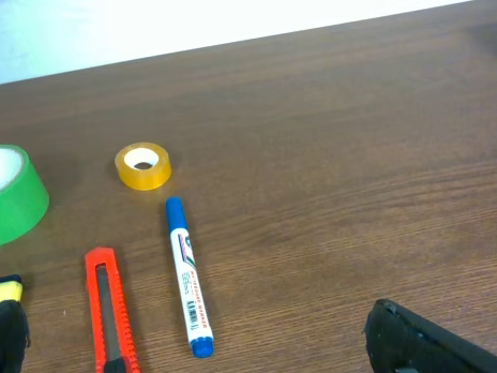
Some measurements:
Is it the yellow tape roll or the red utility knife seen at (x=118, y=370) that's closer to the gripper fingers?
the red utility knife
How far should the hand move laterally to line up with the yellow highlighter seen at (x=3, y=289), in mm? A rough figure will do.
left 147 millimeters
Which vertical adjustment, up or down in the camera picture, aims the jaws straight at the blue marker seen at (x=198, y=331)?
down
How much further along its pointing direction must the tool tip go to reach the level of the blue marker, in mm? A rough figure will do.
roughly 86 millimeters
